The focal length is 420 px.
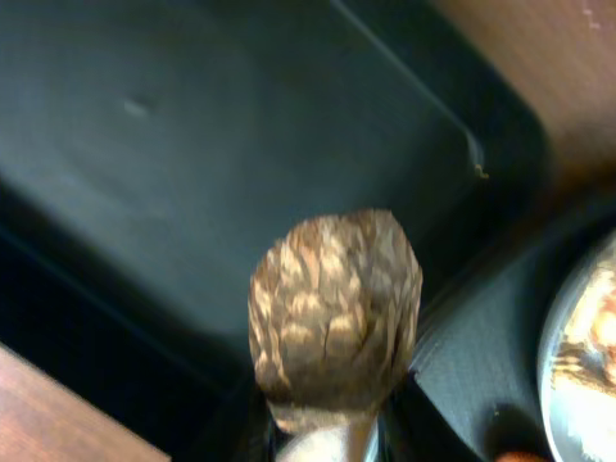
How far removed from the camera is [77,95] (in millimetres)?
175

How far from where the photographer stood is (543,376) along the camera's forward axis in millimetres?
183

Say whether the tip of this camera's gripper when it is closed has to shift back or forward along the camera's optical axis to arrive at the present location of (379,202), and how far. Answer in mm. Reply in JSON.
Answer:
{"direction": "forward", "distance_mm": 86}

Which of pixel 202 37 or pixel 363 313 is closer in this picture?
pixel 363 313

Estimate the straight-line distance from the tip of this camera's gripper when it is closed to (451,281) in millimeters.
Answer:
112

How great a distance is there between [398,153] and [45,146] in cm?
14.9

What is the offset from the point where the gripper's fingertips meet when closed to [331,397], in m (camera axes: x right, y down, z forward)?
(0.000, -0.004, -0.021)

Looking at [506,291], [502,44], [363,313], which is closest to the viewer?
[363,313]

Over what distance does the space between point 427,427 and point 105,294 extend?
6.84 inches

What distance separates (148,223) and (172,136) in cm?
4.0

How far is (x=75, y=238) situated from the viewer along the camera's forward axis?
188 mm

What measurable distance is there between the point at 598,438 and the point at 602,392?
0.098ft

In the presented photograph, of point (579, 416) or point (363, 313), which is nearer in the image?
point (363, 313)

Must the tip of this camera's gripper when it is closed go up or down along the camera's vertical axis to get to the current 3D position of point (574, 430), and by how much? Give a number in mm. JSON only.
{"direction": "down", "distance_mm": 64}

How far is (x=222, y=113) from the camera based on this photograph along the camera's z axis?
0.175 metres

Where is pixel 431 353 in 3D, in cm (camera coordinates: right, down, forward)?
(6.0, 6.0, 19.9)

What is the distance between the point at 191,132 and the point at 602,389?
0.720 feet

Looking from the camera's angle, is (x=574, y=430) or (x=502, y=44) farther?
(x=574, y=430)

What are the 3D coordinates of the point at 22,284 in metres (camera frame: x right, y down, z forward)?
(-0.127, 0.024, 0.191)

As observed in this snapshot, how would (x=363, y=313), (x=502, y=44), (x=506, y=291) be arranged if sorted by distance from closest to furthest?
(x=363, y=313) → (x=502, y=44) → (x=506, y=291)

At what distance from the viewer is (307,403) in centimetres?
7.6

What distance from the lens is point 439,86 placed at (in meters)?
0.170

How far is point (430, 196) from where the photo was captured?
0.592ft

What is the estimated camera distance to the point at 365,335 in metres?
0.071

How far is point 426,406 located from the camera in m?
0.068

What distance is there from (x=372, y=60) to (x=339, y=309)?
12.8 cm

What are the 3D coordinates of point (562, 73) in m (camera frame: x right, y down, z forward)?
(0.107, -0.066, 0.168)
